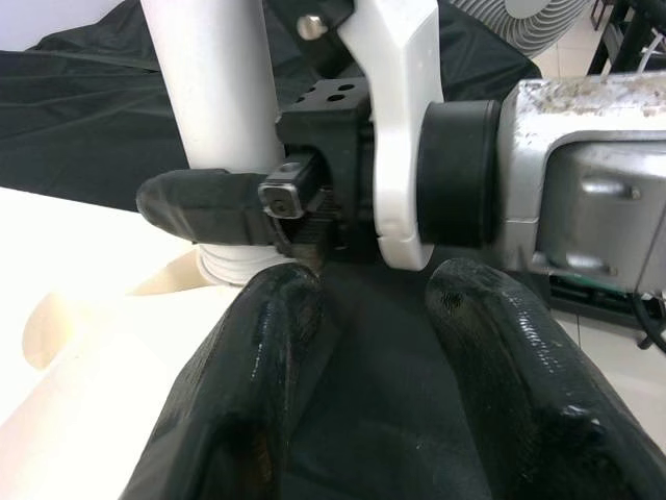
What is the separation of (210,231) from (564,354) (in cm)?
10.7

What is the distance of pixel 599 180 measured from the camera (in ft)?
0.31

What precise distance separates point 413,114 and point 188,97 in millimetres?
76

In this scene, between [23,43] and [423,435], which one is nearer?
[423,435]

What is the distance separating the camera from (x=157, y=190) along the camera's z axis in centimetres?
14.0

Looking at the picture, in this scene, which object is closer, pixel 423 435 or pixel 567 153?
pixel 567 153

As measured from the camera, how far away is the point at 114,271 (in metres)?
0.18

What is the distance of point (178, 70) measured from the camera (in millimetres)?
133

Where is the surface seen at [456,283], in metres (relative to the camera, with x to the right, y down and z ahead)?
(0.024, 0.007, 0.086)

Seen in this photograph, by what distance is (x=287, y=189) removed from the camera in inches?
4.18

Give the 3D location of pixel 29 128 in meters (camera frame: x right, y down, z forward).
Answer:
(-0.229, -0.091, 0.316)

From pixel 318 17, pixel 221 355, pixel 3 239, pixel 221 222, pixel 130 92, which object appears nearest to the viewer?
pixel 221 355

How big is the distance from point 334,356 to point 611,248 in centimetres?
11.2

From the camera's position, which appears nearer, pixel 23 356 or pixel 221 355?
pixel 221 355

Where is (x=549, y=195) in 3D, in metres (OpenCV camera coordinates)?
(0.052, -0.013, 0.103)

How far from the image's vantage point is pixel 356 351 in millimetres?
179

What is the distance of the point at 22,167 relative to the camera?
0.28m

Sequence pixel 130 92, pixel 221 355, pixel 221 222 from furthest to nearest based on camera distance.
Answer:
pixel 130 92 → pixel 221 222 → pixel 221 355

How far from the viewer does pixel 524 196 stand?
0.331ft

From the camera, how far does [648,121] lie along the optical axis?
0.294 feet

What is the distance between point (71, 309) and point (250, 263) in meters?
0.08

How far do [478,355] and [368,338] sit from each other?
112 millimetres

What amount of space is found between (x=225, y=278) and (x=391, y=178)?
0.08m
